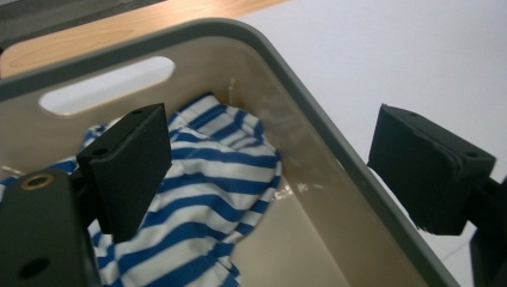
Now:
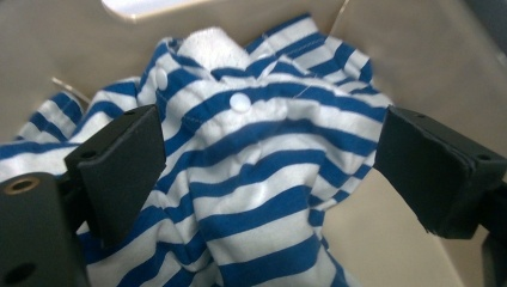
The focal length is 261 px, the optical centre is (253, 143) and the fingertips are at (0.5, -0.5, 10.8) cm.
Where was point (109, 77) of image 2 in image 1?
[50, 159]
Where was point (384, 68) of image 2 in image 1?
[272, 125]
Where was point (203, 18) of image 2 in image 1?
[126, 107]
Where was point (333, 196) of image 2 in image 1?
[234, 229]
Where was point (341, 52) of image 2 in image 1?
[238, 116]
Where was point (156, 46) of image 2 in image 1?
[85, 133]
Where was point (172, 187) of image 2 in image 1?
[100, 241]
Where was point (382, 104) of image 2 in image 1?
[264, 153]
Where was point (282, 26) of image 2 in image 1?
[189, 104]
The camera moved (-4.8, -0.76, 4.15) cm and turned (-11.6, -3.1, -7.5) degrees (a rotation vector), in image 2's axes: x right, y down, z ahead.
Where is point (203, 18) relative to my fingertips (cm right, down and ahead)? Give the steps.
Same point in image 1: (126, 107)
Lens distortion: small
With the camera's turn undone = (126, 107) rotated by (11.6, 3.1, 7.5) degrees = (146, 36)
Shift in x = 146 - 203 = -57 px
Pixels from centre = 146 - 253 = -107 px
Depth = (focal length × move right - pixels from centre × move ahead) / shift = (261 × (-4.8) - (-107) × 4.15) / (-57) = (-1252.8 - (-444.05)) / (-57) = -808.75 / (-57) = 14.2 cm
Right of the camera = (x - centre x) × depth / focal length = (203 - 253) × 14.2 / 261 = -2.7 cm
Down from the camera = (y - centre y) × depth / focal length = (18 - 143) × 14.2 / 261 = -6.8 cm
From the fingertips = (right, down, depth) - fingertips = (-2.7, -6.8, 14.2) - (0.5, -0.5, 10.8) = (-3.2, -6.3, 3.4) cm
Is that point where the fingertips would close? no
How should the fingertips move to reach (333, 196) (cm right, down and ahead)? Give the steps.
Same point in image 1: (234, 229)
Lens distortion: small
With the camera's turn undone = (234, 229) rotated by (11.6, 3.1, 7.5) degrees = (241, 171)
Shift in x = 241 - 333 = -92 px
Pixels from centre = 241 - 253 = -12 px
Depth = (focal length × move right - pixels from centre × move ahead) / shift = (261 × (-4.8) - (-12) × 4.15) / (-92) = (-1252.8 - (-49.8)) / (-92) = -1203 / (-92) = 13.1 cm
Right of the camera = (x - centre x) × depth / focal length = (333 - 253) × 13.1 / 261 = 4.0 cm
Down from the camera = (y - centre y) × depth / focal length = (196 - 143) × 13.1 / 261 = 2.7 cm
From the fingertips = (right, down, depth) - fingertips = (4.0, 2.7, 13.1) - (0.5, -0.5, 10.8) = (3.5, 3.2, 2.3) cm
Is that point where the fingertips would close? no
